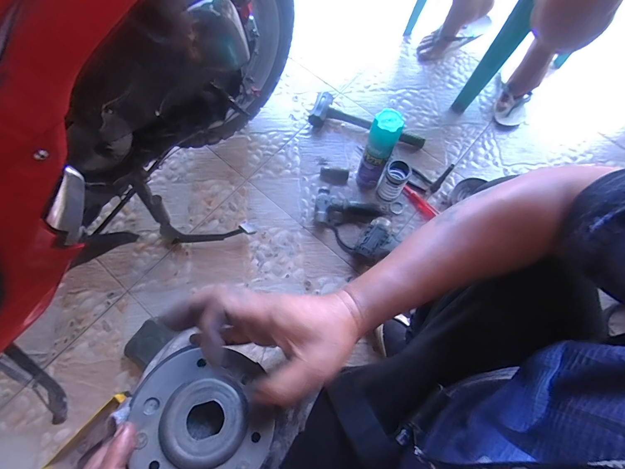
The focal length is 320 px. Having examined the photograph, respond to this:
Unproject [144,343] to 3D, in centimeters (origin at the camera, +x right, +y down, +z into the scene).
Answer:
(-36.1, 23.5, 68.7)

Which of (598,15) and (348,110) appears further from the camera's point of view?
(348,110)

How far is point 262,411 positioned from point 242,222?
600 millimetres

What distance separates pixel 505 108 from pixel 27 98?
1.121 metres

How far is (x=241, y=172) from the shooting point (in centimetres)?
88.1

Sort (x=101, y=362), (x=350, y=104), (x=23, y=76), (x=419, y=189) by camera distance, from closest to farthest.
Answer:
1. (x=23, y=76)
2. (x=101, y=362)
3. (x=419, y=189)
4. (x=350, y=104)

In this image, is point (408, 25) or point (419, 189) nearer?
point (419, 189)

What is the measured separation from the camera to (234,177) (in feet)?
2.868

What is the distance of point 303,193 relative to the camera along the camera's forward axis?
2.838 feet

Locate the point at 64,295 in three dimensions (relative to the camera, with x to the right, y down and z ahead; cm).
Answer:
(-58.7, 14.4, 75.8)

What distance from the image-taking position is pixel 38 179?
352 millimetres

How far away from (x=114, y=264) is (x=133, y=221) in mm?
116

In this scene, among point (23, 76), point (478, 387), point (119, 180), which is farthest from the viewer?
point (119, 180)

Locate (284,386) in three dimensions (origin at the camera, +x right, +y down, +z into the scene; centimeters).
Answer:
(-2.1, 11.2, 23.5)

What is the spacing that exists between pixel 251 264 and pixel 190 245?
16.1 centimetres

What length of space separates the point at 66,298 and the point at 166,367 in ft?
2.231

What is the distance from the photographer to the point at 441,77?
105.3 cm

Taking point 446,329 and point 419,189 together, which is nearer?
point 446,329

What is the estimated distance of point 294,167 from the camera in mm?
896

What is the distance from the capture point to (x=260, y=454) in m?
0.258

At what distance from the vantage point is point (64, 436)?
65.9cm

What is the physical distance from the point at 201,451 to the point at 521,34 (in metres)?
0.917

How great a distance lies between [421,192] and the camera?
0.882 metres
